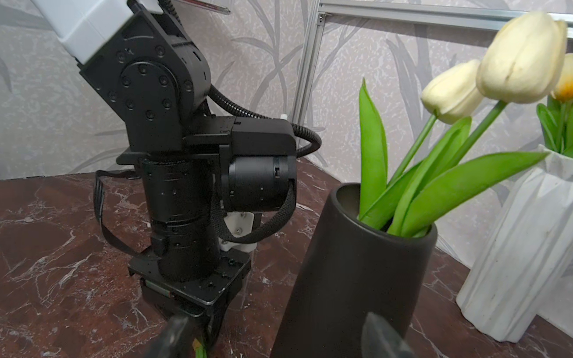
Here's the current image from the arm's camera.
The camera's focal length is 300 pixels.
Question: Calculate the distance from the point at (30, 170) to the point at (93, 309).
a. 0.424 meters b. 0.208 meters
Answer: a

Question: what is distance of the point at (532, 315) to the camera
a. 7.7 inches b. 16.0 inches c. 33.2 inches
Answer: b

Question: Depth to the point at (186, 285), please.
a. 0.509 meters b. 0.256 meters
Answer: b

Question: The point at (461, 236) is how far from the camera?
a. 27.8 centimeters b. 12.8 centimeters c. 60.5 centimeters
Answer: c

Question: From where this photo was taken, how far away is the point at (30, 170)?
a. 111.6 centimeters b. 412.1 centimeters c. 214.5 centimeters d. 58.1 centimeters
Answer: d

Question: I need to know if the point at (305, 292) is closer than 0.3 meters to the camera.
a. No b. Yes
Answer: b

